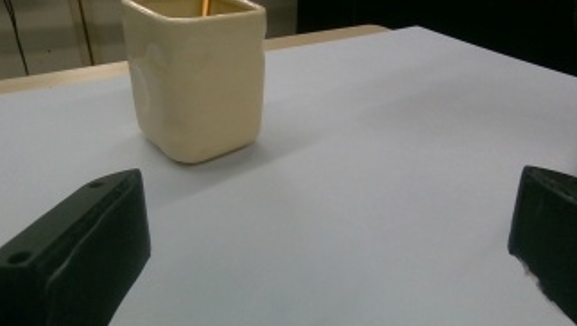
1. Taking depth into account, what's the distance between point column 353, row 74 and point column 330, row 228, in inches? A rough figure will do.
11in
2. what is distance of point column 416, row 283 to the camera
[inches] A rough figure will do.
9in
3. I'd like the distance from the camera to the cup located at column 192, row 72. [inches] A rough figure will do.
10in
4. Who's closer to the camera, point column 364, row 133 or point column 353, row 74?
Point column 364, row 133
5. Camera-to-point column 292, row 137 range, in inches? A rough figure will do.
14in
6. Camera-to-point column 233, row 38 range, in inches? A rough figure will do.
10in
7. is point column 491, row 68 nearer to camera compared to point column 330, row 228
No
